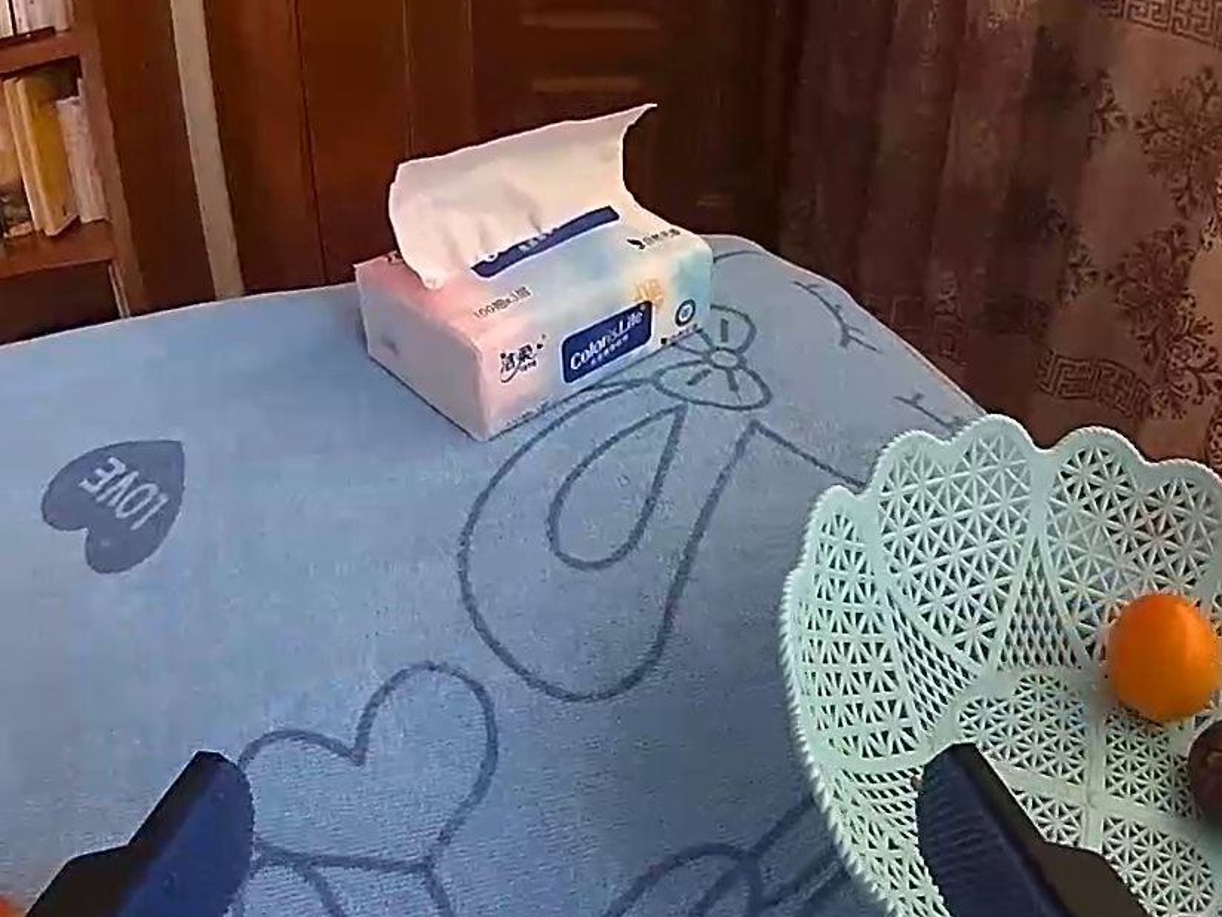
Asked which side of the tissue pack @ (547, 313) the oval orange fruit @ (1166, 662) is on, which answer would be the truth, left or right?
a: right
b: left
a
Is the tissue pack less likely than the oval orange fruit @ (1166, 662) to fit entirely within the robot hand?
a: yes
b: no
a
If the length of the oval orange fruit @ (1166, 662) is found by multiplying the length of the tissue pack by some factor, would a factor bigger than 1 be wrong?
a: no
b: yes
b
